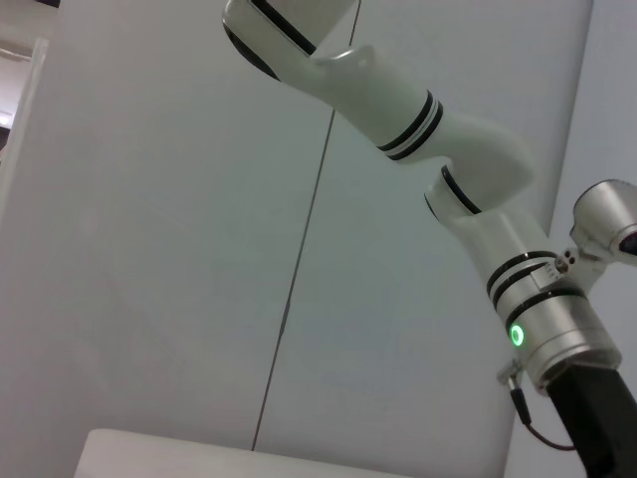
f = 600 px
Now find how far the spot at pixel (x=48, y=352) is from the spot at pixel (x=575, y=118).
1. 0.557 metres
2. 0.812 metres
2.
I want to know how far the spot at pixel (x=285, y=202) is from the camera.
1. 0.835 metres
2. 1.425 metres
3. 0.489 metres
1.
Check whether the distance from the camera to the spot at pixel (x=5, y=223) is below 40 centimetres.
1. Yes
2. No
2.
